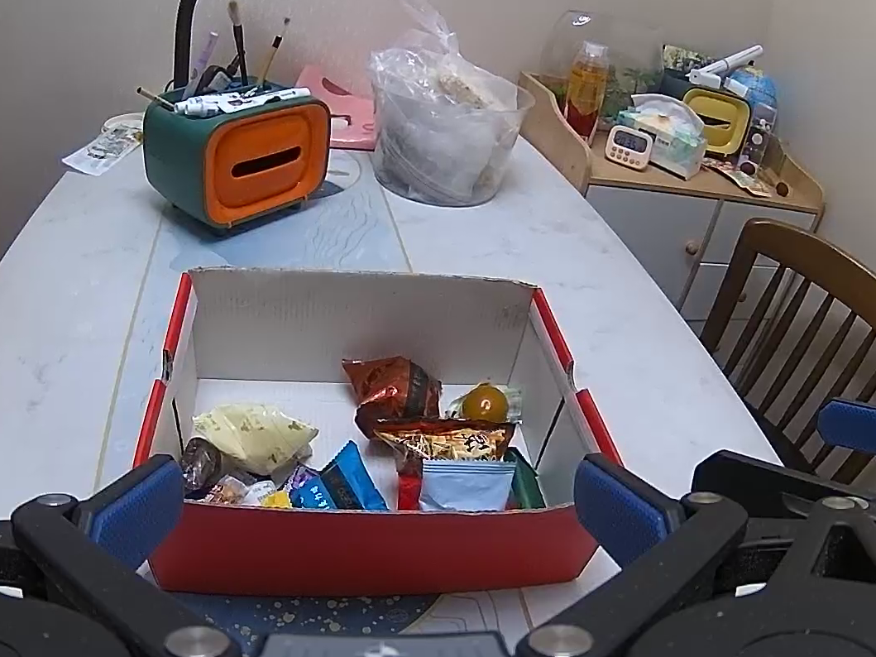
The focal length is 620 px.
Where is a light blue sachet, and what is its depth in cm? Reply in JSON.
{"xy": [464, 486], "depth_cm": 36.6}
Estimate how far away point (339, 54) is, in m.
1.076
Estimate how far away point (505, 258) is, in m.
0.729
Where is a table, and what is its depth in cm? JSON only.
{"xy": [55, 340], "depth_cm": 52.2}
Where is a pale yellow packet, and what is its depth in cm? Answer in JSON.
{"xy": [254, 436], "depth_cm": 40.1}
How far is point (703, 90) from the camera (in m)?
1.037
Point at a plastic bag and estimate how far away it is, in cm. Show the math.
Location: (444, 125)
Edge pixels: (369, 80), (523, 120)
Span in pixels = sqrt((523 - 369)^2 + (120 - 80)^2) = 159 px
Actual span: about 21.2 cm
Distance from the camera = focal length * actual span / span in pixels = 620 * 21.2 / 159 = 82.7 cm
